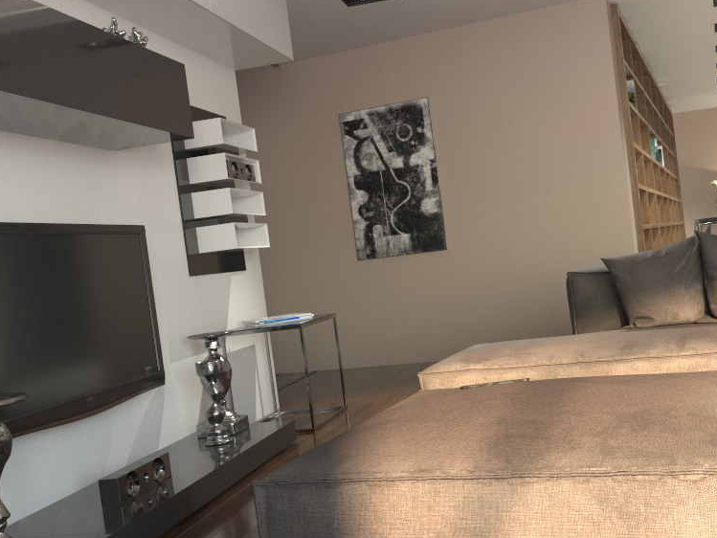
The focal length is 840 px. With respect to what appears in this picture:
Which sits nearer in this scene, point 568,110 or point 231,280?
point 231,280

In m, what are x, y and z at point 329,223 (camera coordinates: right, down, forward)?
(-0.22, -0.36, 6.84)

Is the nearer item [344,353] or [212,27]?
[212,27]

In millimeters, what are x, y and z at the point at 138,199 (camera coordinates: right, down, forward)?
(-1002, -317, 3989)

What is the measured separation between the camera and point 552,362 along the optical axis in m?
3.07

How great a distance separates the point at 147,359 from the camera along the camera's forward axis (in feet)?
11.9

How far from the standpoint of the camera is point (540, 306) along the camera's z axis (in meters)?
6.16

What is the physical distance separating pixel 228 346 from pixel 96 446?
4.39 ft

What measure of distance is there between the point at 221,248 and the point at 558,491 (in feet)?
10.2

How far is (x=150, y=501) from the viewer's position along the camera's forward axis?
2961 mm

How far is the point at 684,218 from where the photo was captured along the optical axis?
1239cm

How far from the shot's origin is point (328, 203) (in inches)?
269

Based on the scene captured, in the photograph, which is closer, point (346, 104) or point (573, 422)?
point (573, 422)

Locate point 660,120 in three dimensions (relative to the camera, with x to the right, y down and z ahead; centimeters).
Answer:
(366, -180, 993)

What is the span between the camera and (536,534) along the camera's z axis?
1610mm

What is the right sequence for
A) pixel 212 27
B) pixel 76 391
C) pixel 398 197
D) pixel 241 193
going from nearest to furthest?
pixel 76 391, pixel 212 27, pixel 241 193, pixel 398 197

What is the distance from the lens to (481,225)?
6315 mm

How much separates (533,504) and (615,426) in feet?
0.92

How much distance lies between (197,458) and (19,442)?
30.3 inches

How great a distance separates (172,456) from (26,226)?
4.03ft

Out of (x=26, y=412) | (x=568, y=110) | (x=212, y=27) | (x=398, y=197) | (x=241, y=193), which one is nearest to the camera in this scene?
(x=26, y=412)

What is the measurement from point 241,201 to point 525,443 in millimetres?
3372

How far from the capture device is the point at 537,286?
20.2 ft
